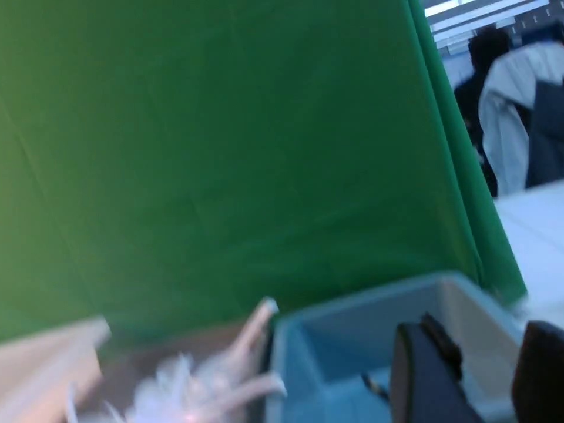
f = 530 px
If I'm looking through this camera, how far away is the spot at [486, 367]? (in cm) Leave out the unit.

54

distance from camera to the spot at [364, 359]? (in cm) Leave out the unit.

65

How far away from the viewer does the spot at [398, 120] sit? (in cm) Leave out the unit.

64

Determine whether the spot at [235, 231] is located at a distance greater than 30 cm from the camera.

yep

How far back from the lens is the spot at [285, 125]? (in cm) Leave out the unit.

66

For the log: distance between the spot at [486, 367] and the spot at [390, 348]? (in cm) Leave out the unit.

13

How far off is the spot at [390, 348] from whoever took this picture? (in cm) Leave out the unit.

64

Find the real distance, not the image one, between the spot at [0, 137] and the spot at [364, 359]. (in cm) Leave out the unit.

55

